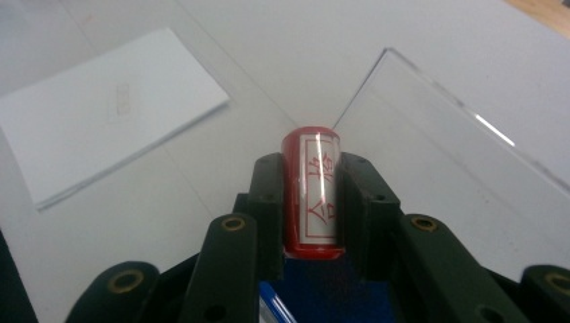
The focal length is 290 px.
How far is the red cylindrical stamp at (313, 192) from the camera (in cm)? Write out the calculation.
Actual size ≈ 4.4 cm
Edges: (312, 127), (314, 258)
Apparent size = √((314 − 312)² + (258 − 127)²) = 131 px
Distance from the camera = focal length × actual size / apparent size = 290 × 4.4 / 131 = 9.7 cm
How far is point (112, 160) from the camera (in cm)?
20.4
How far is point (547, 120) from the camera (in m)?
0.250
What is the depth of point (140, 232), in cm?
18.5
